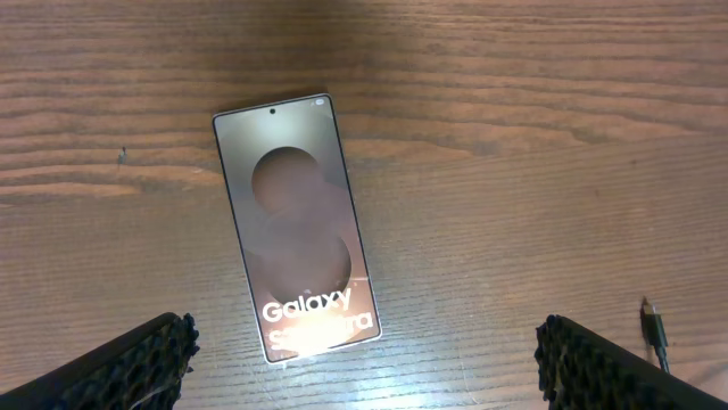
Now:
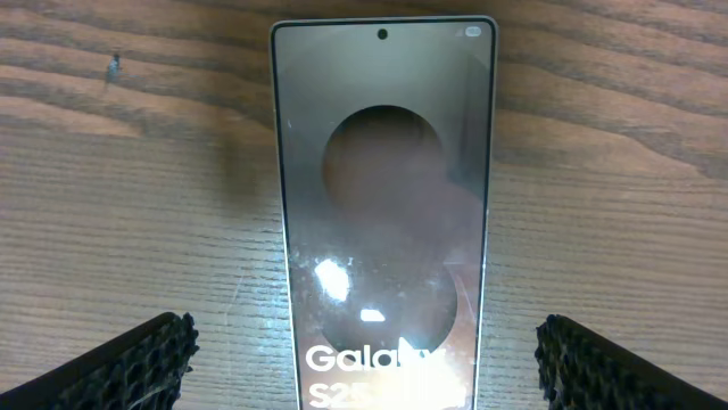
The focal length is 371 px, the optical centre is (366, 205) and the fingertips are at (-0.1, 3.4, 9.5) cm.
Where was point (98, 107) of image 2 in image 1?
[114, 180]
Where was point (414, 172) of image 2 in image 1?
[306, 181]
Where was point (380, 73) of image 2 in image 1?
[275, 131]
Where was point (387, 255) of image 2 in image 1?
[302, 236]
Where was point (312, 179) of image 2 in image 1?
[248, 197]
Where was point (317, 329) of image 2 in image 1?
[267, 292]
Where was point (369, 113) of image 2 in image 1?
[273, 153]
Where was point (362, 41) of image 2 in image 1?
[262, 117]
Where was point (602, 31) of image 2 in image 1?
[392, 90]
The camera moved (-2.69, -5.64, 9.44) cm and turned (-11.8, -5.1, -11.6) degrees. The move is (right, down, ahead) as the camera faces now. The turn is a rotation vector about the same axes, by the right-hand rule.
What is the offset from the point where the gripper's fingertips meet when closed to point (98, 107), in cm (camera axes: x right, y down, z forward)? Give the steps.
Match in image 1: (114, 180)
Lens distortion: small
Without the rotation = (114, 180) rotated by (11.8, 5.1, 11.6) degrees = (166, 57)
Parallax in x = 166 - 98 = 68 px
Pixels from centre = 166 - 366 = -200 px
Depth = (focal length · move right - pixels from centre · move ahead) / parallax = (371 · (-2.69) - (-200) · 9.44) / 68 = (-997.99 - (-1888)) / 68 = 890.01 / 68 = 13.1 cm
Right of the camera = (x - centre x) · depth / focal length = (98 - 366) · 13.1 / 371 = -9.5 cm
Down from the camera = (y - centre y) · depth / focal length = (107 - 205) · 13.1 / 371 = -3.5 cm
From the fingertips = (right, down, depth) - fingertips = (-9.5, -3.5, 13.1) - (-0.1, 3.4, 9.5) = (-9.4, -6.9, 3.6) cm
Between the fingers? no
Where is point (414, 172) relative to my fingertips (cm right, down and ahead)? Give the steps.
Match in image 1: (306, 181)
Lens distortion: small
Without the rotation = (306, 181) rotated by (11.8, 5.1, 11.6) degrees = (352, 94)
Parallax in y = 94 - 172 = -78 px
Pixels from centre = 94 - 205 = -111 px
Depth = (focal length · move down - pixels from centre · move ahead) / parallax = (371 · (-5.64) - (-111) · 9.44) / (-78) = (-2092.44 - (-1047.84)) / (-78) = -1044.6 / (-78) = 13.4 cm
Right of the camera = (x - centre x) · depth / focal length = (414 - 366) · 13.4 / 371 = 1.7 cm
Down from the camera = (y - centre y) · depth / focal length = (172 - 205) · 13.4 / 371 = -1.2 cm
From the fingertips = (right, down, depth) - fingertips = (1.7, -1.2, 13.4) - (-0.1, 3.4, 9.5) = (1.8, -4.6, 3.9) cm
Between the fingers? no
